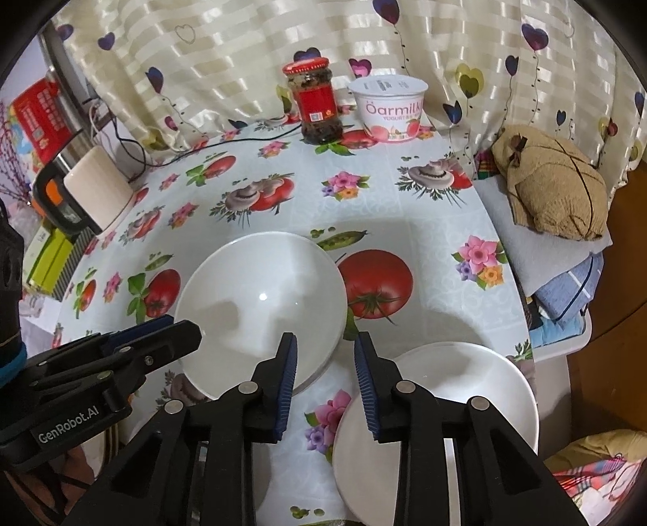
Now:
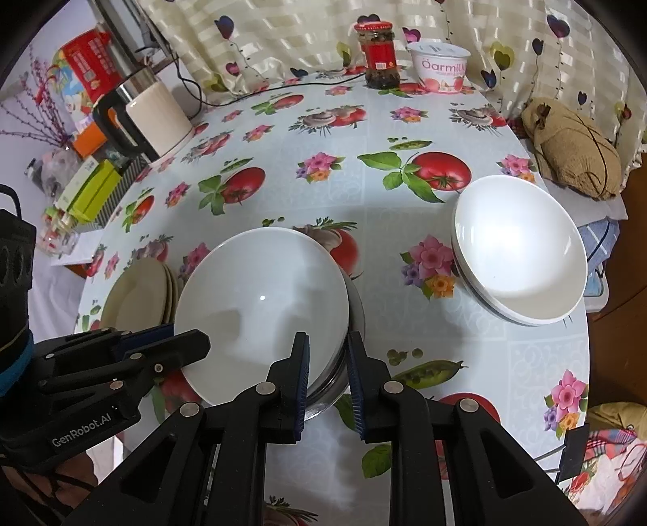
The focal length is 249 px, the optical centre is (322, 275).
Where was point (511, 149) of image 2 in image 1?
[475, 227]
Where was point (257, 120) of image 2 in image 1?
[187, 193]
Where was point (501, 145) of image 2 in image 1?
[462, 220]
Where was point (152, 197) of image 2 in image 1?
[94, 282]
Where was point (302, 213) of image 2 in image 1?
hidden
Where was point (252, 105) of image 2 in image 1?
[187, 169]
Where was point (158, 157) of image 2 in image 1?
[101, 230]
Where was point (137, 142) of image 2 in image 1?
[80, 216]
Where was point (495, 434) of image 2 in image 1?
on the gripper
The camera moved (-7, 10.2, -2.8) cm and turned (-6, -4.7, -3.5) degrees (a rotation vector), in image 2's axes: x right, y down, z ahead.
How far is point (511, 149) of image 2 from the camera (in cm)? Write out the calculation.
Match in image 1: (475, 227)
Lens distortion: too large to triangulate
Estimated depth ≈ 21.9 cm
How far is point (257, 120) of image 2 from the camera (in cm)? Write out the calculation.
Match in image 1: (187, 193)
Lens distortion: too large to triangulate
Estimated depth ≈ 39.3 cm
